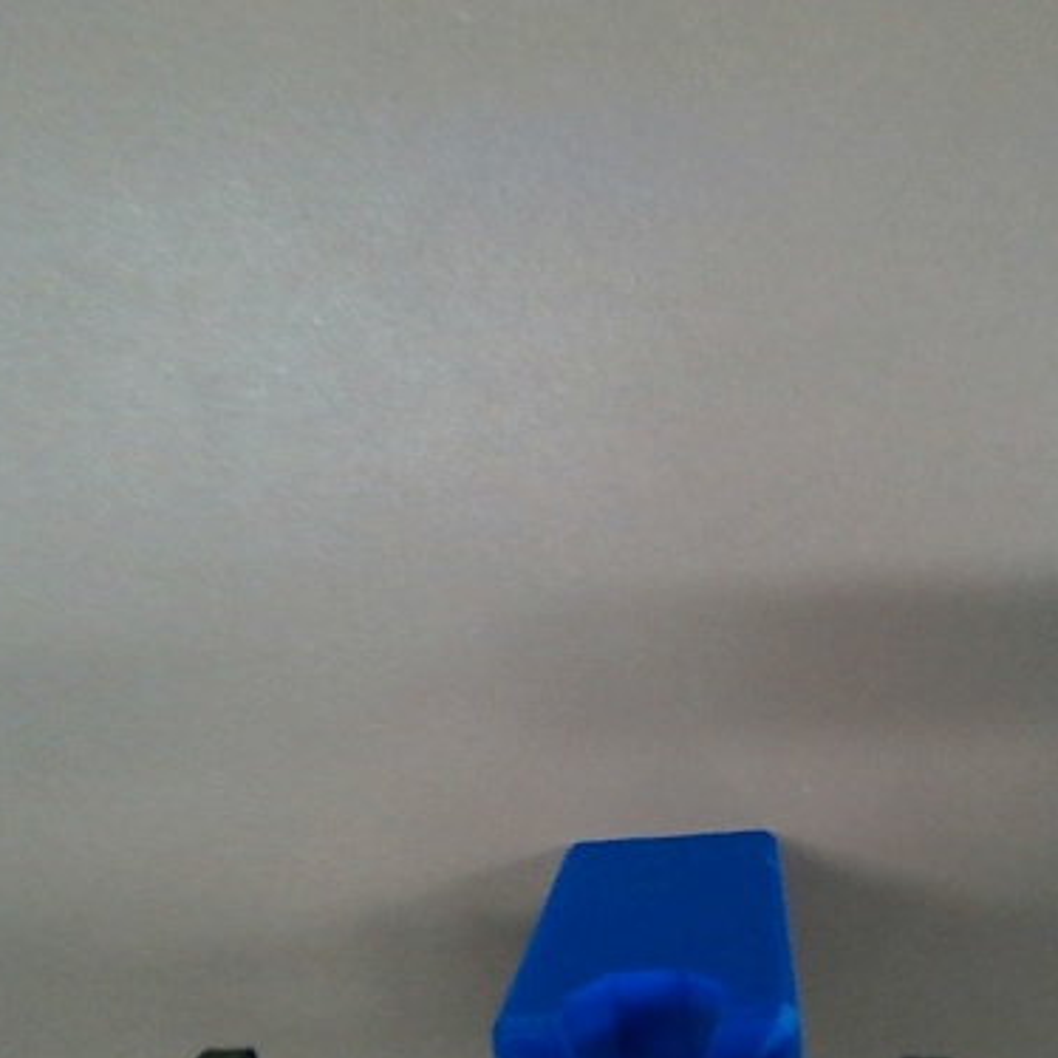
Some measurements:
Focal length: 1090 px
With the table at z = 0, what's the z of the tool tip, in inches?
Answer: 3.3 inches.
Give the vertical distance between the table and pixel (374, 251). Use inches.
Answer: 0.0 inches.
